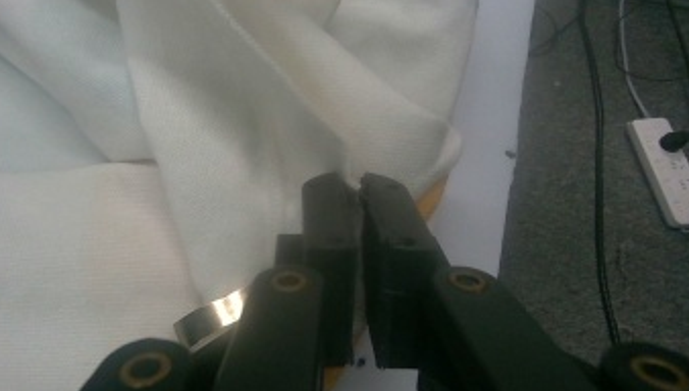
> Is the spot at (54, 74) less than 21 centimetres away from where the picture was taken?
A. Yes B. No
A
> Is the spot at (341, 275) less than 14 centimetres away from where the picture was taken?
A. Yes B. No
A
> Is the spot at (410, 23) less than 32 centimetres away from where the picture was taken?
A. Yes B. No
A
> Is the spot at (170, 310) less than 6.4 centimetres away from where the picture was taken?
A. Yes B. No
B
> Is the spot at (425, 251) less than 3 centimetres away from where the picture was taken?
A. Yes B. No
B
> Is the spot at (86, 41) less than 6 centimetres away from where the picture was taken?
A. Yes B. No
B
